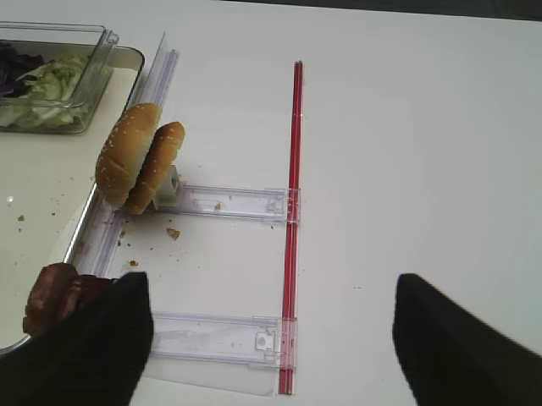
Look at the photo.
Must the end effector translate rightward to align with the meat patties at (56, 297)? Nope.
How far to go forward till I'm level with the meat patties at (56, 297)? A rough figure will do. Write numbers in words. One hundred thirty millimetres.
